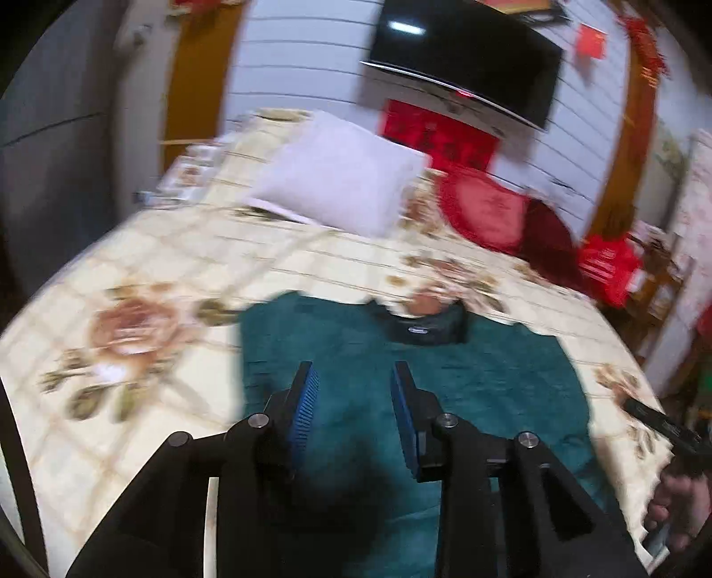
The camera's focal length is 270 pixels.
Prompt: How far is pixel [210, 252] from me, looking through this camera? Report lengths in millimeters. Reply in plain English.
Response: Close to 439 millimeters.

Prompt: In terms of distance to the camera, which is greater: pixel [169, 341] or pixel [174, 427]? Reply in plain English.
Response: pixel [169, 341]

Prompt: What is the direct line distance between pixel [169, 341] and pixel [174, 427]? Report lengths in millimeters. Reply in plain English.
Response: roughly 117 millimeters

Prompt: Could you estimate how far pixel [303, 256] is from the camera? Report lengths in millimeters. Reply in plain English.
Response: It's roughly 497 millimeters from the lens.

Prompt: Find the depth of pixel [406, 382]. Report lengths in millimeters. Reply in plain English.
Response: Approximately 103 millimeters.

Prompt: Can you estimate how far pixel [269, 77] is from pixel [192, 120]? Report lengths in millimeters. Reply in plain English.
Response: I get 423 millimeters.

